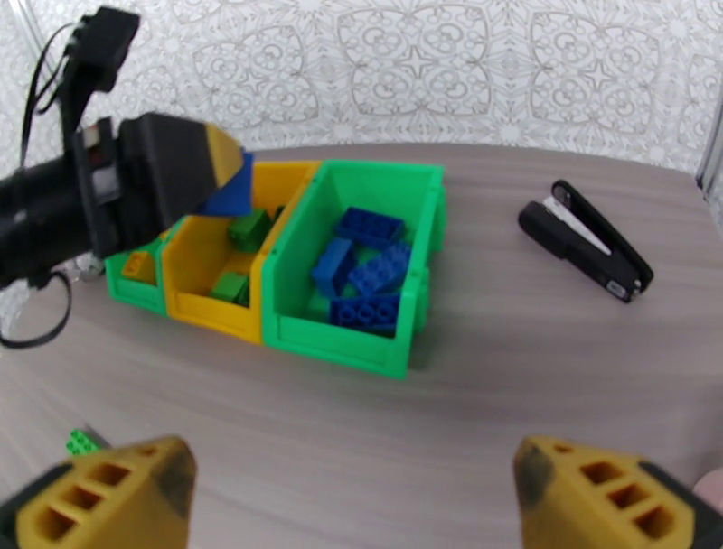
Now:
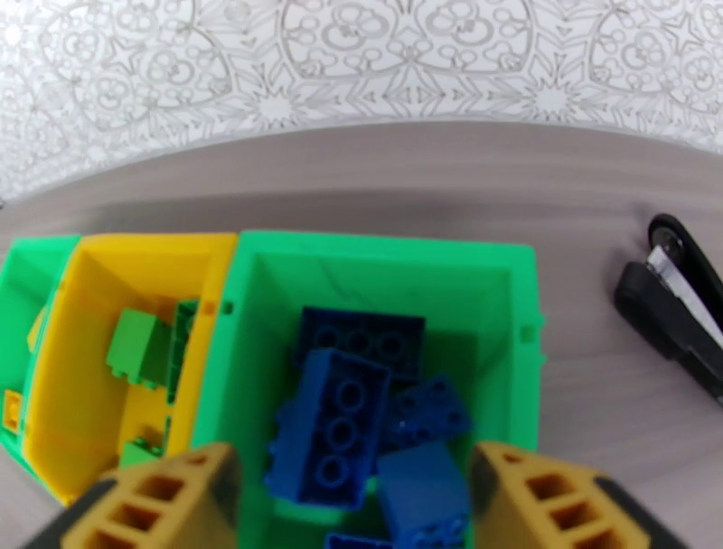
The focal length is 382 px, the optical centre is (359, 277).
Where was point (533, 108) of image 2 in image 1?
[498, 139]
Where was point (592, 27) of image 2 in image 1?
[528, 82]
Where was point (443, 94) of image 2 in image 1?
[441, 129]
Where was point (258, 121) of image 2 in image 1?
[331, 138]
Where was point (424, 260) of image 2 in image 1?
[397, 169]
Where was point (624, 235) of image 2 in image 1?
[538, 199]
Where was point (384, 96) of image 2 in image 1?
[407, 129]
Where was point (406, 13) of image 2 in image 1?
[418, 79]
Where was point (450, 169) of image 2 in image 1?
hidden
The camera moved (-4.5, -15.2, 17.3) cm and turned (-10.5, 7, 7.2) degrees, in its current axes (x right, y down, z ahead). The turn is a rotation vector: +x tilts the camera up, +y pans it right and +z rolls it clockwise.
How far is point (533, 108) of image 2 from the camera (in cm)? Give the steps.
Same point in image 1: (498, 139)
Lens distortion: too large to triangulate
Estimated depth ≈ 27.8 cm
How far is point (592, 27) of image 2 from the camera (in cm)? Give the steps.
Same point in image 1: (528, 82)
Lens distortion: too large to triangulate
Estimated depth ≈ 19.1 cm
